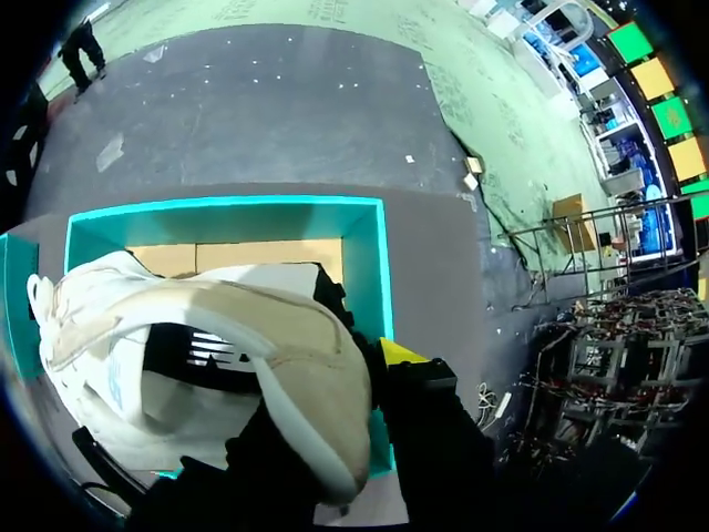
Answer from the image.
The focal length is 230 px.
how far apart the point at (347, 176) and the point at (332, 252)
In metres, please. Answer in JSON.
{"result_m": 0.952}
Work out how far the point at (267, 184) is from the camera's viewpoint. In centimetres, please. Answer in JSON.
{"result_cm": 31.8}
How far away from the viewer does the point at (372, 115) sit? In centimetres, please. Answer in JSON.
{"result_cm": 128.6}
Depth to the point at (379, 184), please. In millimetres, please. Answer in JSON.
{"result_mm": 1237}
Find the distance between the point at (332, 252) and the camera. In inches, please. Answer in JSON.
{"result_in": 12.9}
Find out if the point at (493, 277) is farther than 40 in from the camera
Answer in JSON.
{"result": true}
